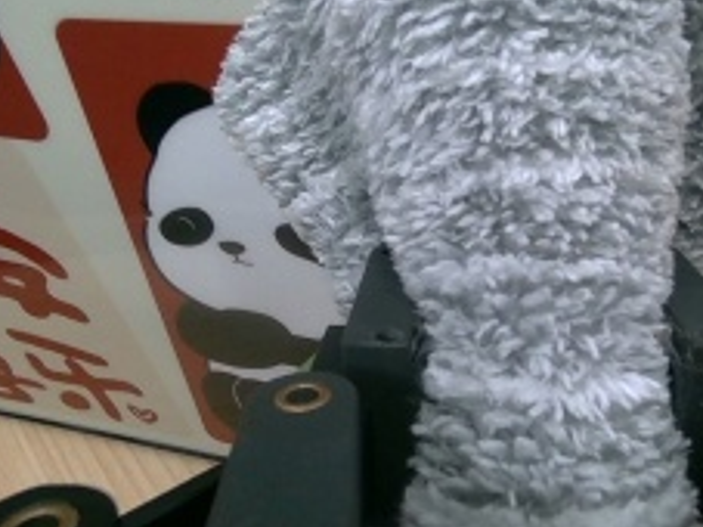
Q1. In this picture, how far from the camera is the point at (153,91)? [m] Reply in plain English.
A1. The depth is 0.163 m.

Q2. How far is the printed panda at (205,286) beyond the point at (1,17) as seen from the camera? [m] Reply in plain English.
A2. I'd say 0.044 m.

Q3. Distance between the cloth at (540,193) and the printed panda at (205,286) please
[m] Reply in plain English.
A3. Looks like 0.146 m.

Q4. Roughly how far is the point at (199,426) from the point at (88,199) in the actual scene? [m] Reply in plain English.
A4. That's roughly 0.106 m.

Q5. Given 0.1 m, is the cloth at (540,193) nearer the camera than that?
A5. Yes.

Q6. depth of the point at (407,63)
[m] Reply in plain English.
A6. About 0.082 m from the camera.

